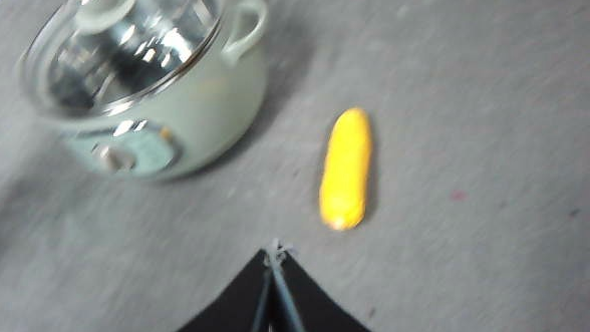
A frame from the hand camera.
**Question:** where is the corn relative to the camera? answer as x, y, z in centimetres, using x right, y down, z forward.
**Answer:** (6.4, -0.3, 42.0)

